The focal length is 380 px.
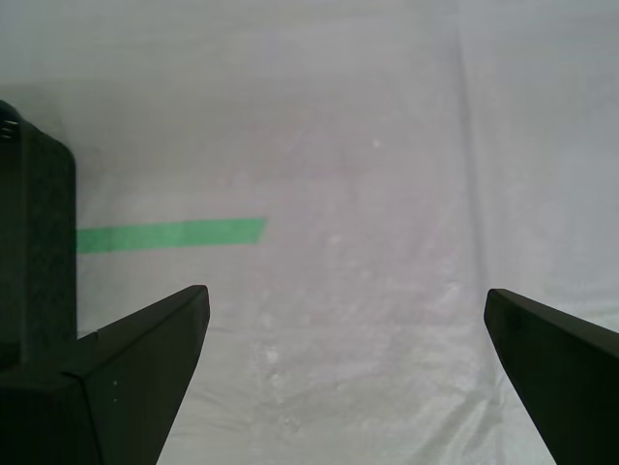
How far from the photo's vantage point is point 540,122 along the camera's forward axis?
0.296 meters

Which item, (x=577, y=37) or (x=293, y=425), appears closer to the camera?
(x=293, y=425)

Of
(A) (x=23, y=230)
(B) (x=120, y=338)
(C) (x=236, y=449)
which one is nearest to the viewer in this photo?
(B) (x=120, y=338)

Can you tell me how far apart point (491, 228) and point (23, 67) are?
1.272ft

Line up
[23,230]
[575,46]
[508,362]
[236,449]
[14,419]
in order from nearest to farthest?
[14,419]
[508,362]
[23,230]
[236,449]
[575,46]

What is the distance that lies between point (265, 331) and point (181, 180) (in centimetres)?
13.2

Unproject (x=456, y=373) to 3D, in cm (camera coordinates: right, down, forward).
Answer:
(10.4, 10.3, 27.6)

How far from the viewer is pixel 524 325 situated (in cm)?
8.9

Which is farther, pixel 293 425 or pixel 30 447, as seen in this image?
pixel 293 425

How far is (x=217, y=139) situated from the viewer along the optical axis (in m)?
0.290

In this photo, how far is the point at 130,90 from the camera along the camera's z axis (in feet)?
0.958

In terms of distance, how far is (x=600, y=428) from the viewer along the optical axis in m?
0.069

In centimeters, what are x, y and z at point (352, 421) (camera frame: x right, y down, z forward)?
(2.6, 13.7, 27.1)

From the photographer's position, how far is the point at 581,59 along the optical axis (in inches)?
11.91

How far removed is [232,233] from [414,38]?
21.4cm

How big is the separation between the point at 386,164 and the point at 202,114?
14.9 centimetres

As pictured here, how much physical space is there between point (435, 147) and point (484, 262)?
9.6 cm

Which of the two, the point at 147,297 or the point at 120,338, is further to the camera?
the point at 147,297

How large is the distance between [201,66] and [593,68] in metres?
0.317

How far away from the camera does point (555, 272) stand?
0.934 feet

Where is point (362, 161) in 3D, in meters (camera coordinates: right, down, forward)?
(0.035, -0.056, 0.290)

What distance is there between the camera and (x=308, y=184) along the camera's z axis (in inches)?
11.33

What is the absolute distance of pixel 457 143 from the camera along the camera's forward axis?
11.53 inches
